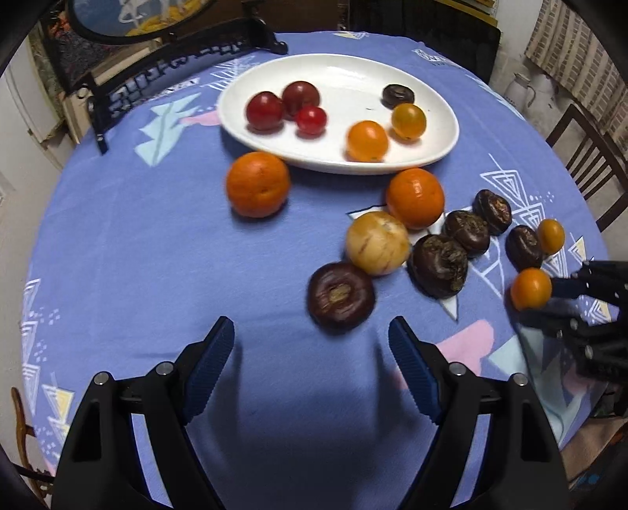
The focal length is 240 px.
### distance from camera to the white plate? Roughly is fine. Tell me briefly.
About 0.26 m from the camera.

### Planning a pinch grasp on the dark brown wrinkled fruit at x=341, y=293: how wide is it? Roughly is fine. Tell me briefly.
About 0.04 m across.

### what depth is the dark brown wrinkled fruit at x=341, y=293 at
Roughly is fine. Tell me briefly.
Depth: 0.13 m.

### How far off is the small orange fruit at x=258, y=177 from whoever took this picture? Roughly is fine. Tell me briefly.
That's 0.15 m.

